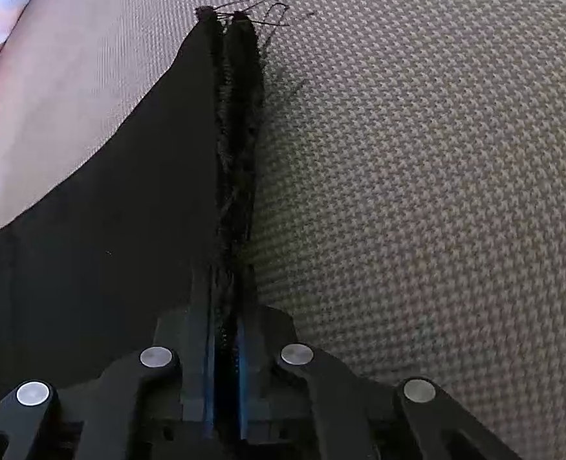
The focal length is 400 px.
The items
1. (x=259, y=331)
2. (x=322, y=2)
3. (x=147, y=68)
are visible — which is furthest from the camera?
(x=147, y=68)

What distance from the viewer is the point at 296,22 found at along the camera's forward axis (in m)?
0.133

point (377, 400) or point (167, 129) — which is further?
point (167, 129)

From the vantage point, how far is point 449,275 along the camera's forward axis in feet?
0.320

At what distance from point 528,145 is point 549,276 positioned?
3.3cm

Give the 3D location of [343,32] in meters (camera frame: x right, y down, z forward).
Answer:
(0.022, -0.065, 0.121)

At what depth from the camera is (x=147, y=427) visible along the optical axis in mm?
68

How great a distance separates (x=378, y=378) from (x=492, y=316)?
0.036 meters

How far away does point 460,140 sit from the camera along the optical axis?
3.86 inches

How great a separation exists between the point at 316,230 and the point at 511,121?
0.215 ft

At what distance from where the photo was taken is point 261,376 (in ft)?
0.264

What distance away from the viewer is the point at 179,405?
7.3 centimetres

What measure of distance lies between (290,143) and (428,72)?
51 mm

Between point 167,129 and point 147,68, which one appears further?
point 147,68

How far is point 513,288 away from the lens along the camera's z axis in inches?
3.43

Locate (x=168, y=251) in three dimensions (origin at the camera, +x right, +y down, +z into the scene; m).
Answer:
(-0.044, 0.009, 0.150)

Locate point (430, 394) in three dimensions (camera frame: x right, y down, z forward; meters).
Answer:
(0.031, 0.034, 0.073)

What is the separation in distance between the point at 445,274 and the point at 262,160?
0.073 meters

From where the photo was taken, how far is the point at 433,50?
10.3 cm

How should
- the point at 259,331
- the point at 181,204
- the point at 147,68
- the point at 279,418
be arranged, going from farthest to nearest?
the point at 147,68 → the point at 181,204 → the point at 259,331 → the point at 279,418

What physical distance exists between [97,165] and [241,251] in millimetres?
114

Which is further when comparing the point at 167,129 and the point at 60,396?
the point at 167,129

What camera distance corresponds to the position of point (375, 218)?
0.111 m
